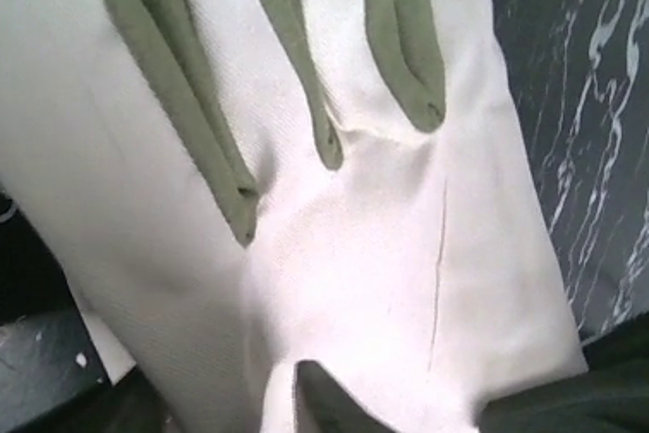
the fabric seen at (248, 255) offset from the jaw tips along pointing direction (m) ... 0.018
the fabric seen at (248, 255) side-to-side offset relative to the gripper (m) ... 0.004 right
